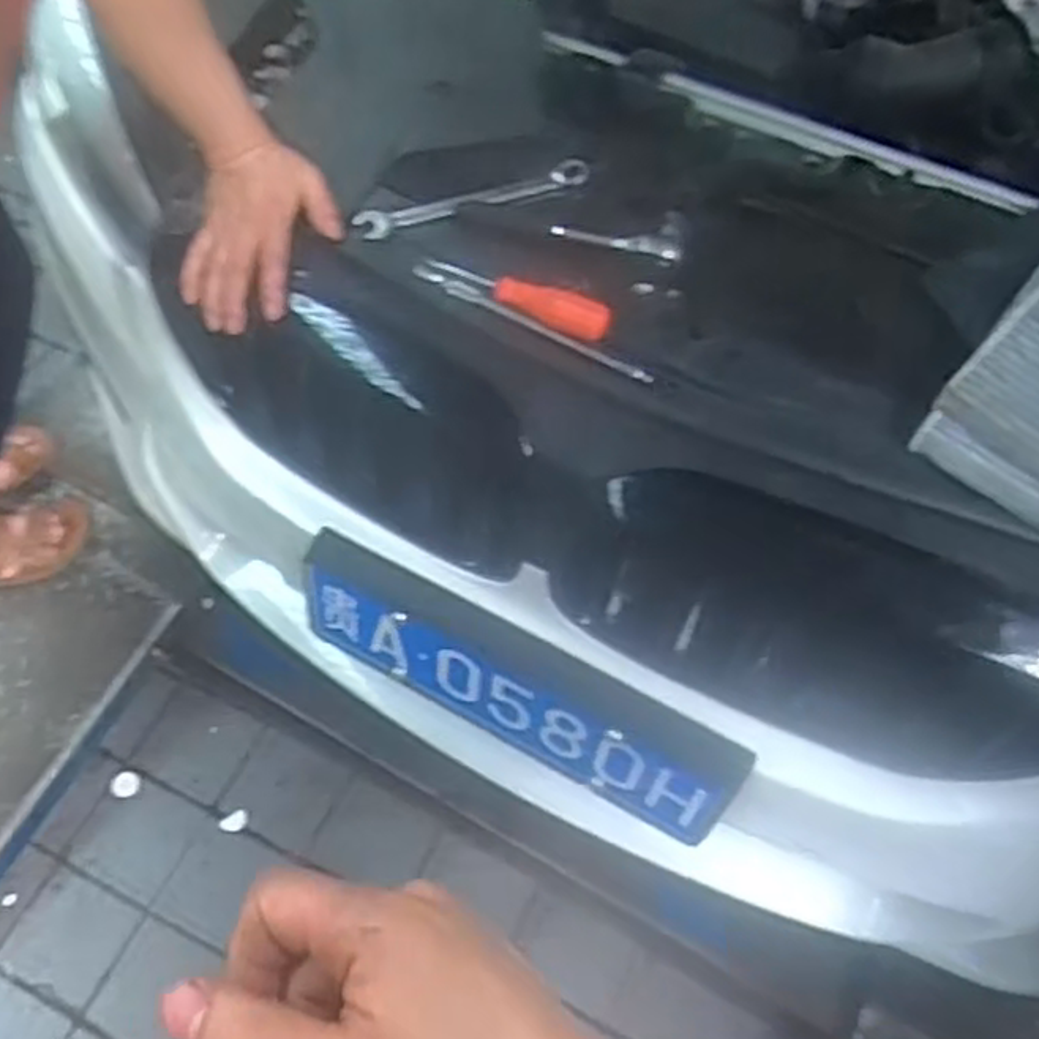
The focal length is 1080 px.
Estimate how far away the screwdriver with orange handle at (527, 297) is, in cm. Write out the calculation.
Edges: (426, 261), (608, 333)
Actual size across the line of sight ≈ 15.8 cm
Apparent size = sqrt((608 - 426)^2 + (333 - 261)^2) = 196 px
Depth = focal length * actual size / apparent size = 1080 * 15.8 / 196 = 87.1 cm
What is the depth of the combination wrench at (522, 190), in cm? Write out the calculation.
Edges: (351, 231), (590, 170)
Actual size across the line of sight ≈ 21.5 cm
Apparent size = sqrt((590 - 351)^2 + (231 - 170)^2) = 247 px
Depth = focal length * actual size / apparent size = 1080 * 21.5 / 247 = 94.0 cm
